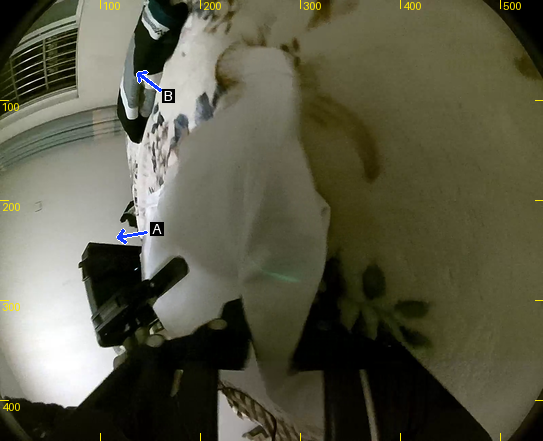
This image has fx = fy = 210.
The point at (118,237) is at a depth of 1.62 m.
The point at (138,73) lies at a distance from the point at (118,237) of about 1.93 m.
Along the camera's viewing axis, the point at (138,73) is 0.19 m out.
